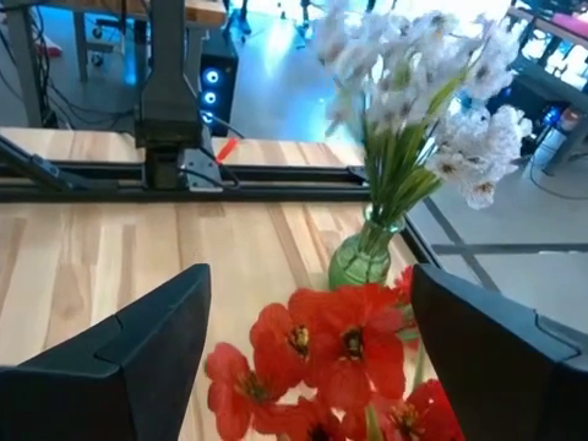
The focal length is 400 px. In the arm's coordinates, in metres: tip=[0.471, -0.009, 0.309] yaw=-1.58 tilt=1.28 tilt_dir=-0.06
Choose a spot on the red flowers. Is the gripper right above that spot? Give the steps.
Red flowers: at (337, 359)
Going straight down, the gripper lands at: (307, 323)
Gap right in the image ≈ 0.008 m
Gap up in the image ≈ -0.011 m
Image right, in the arm's axes = (cos(yaw), sin(yaw)) = (cos(-1.58), sin(-1.58)) = (-0.009, -1.000)
Image up, in the arm's axes = (-sin(yaw), cos(yaw)) = (1.000, -0.009)
Move = gap right × image right + gap up × image up = 0.008 × (-0.009, -1.000) + (-0.011) × (1.000, -0.009) = (-0.011, -0.008) m
New position = tip + move = (0.471, -0.009) + (-0.011, -0.008) = (0.460, -0.017) m
Length of the move = √((-0.011)² + (-0.008)²) = 0.014 m
Lined up (within 0.02 m)? 0.014 < 0.02, so yes
